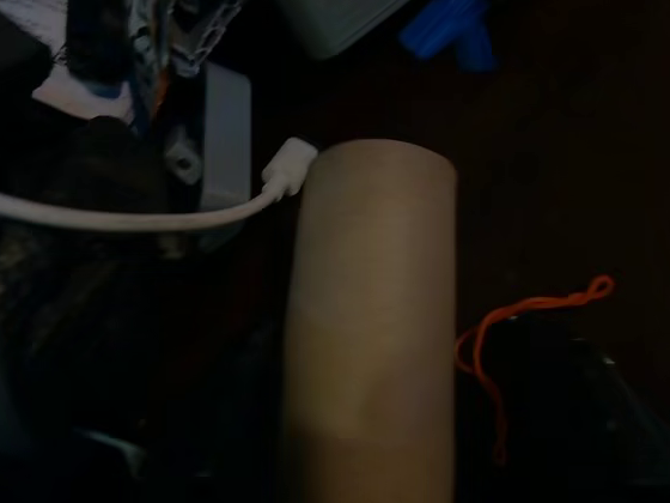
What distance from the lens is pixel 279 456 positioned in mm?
86

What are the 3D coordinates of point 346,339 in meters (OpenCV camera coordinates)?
(0.002, 0.015, 0.084)

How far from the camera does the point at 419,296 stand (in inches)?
3.46

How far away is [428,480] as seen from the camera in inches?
3.21

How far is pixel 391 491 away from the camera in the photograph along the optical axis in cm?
7.8

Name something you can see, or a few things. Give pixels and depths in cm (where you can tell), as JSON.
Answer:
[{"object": "white cable", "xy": [110, 217]}, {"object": "brown cardboard tube", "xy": [372, 339], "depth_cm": 8.3}]

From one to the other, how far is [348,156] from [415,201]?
0.053 feet

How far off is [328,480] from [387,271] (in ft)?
0.12

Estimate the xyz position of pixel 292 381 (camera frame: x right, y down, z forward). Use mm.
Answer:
(-8, 24, 88)

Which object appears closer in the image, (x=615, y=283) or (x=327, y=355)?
(x=327, y=355)

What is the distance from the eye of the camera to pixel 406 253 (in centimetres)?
8.9

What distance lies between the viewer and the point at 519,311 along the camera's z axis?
0.11 metres

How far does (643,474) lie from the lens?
0.206ft

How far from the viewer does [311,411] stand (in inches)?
3.28

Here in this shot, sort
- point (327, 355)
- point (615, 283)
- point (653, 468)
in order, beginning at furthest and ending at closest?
1. point (615, 283)
2. point (327, 355)
3. point (653, 468)

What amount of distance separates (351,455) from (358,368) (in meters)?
0.01

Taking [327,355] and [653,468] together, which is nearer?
[653,468]

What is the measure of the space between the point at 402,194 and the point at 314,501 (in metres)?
0.06
